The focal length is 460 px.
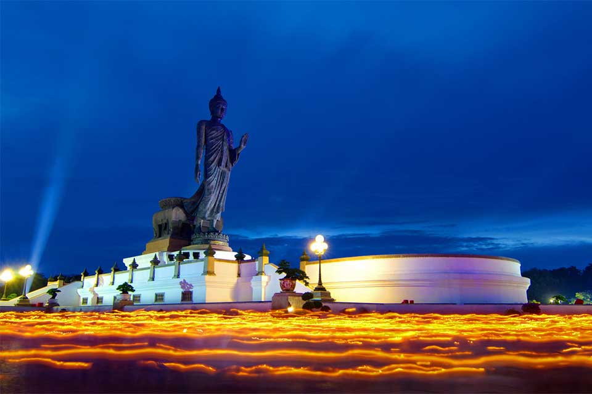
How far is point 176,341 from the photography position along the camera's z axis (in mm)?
10188

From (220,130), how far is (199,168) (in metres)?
3.21

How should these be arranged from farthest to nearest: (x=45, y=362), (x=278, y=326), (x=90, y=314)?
(x=90, y=314) → (x=278, y=326) → (x=45, y=362)

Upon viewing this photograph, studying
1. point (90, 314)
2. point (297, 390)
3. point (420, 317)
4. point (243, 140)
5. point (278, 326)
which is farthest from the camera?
point (243, 140)

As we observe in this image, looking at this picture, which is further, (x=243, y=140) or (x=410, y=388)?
(x=243, y=140)

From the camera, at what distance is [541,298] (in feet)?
189

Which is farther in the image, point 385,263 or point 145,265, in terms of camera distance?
point 145,265

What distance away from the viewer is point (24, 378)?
6543mm

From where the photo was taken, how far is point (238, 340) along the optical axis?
1034 cm

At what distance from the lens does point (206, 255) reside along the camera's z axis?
25906 mm

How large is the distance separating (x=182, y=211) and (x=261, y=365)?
27806 mm

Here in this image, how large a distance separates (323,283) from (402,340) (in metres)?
17.4

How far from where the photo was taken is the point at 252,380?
257 inches

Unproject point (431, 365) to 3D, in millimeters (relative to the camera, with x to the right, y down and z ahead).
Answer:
(2237, 2775, 7621)

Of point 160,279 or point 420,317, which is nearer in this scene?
point 420,317

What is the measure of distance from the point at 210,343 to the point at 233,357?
187 cm

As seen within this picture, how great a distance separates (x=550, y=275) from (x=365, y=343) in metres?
75.4

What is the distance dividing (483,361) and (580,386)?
1.80 meters

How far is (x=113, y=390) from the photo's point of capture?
597 cm

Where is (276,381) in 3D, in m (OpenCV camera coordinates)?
(-0.27, 2.58, 6.46)

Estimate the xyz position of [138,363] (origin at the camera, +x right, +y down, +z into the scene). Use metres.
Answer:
(-2.61, 2.76, 7.67)

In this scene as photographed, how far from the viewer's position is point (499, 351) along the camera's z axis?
9.12m

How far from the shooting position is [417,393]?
5906mm
